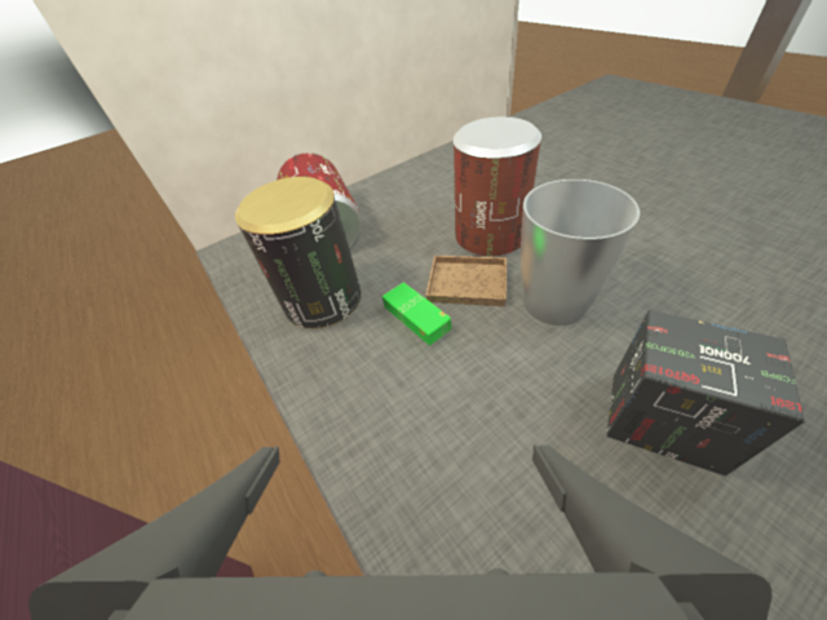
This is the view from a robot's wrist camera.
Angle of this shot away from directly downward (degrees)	43°
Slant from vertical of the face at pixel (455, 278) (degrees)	90°
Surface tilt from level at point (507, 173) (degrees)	90°
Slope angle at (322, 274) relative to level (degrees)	90°
